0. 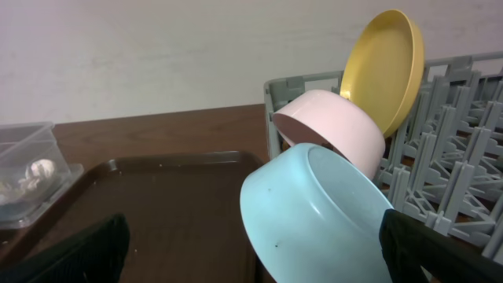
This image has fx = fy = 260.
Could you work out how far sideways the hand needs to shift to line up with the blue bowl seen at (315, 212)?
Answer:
1.3 inches right, more or less.
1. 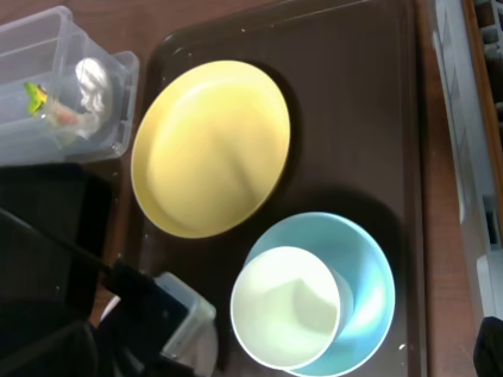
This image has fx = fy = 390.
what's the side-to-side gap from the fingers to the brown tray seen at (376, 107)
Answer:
Approximately 3.4 inches right.
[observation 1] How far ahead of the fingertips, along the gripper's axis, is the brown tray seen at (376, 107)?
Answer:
The brown tray seen at (376, 107) is 10.9 inches ahead.
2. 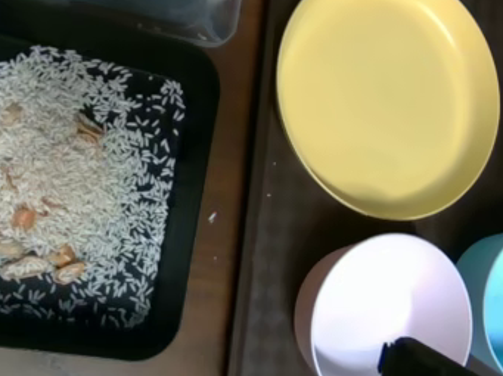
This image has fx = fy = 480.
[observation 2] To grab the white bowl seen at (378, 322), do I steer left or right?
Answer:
Right, as far as I can tell.
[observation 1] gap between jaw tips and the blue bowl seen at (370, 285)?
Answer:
Distance is 8.9 inches.
